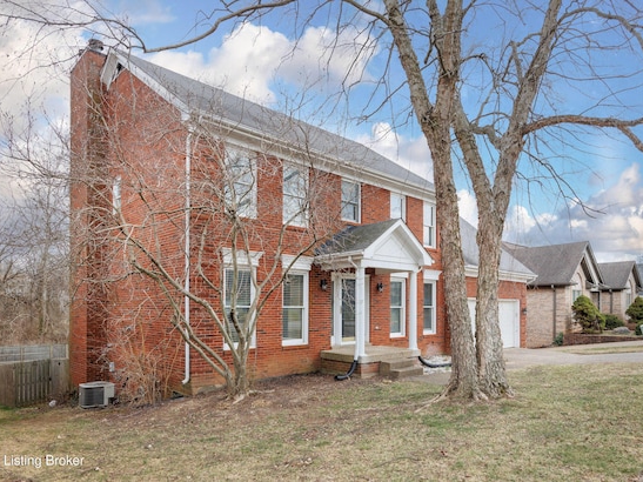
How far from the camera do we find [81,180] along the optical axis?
9171 mm

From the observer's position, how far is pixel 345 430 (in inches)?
279

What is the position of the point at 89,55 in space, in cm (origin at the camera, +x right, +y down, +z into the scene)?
(-659, -528, 1436)

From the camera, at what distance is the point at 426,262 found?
14.4m

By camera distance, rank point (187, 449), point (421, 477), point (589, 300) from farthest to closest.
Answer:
point (589, 300)
point (187, 449)
point (421, 477)

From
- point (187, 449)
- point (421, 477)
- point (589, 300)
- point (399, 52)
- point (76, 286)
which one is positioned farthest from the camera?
point (589, 300)

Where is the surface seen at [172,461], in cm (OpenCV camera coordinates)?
(-188, 278, 633)

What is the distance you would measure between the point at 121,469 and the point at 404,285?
38.4 feet

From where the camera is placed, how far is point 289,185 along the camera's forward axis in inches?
505

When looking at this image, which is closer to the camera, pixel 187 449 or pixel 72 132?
pixel 187 449

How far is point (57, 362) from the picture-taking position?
14695 millimetres

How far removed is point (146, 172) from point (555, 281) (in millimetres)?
25283

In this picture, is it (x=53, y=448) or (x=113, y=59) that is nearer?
(x=53, y=448)

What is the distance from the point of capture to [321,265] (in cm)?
1340

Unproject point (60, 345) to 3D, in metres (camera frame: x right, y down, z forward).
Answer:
(-9.25, 3.70, 17.92)

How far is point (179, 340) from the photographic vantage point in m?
11.4

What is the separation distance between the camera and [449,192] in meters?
8.51

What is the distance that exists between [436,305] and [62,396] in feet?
39.8

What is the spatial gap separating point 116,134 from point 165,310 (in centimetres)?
416

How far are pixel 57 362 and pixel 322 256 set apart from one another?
8.47m

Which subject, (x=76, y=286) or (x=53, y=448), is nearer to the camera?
(x=53, y=448)

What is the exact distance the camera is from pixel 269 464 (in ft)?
19.1

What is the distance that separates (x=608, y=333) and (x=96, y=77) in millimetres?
28372
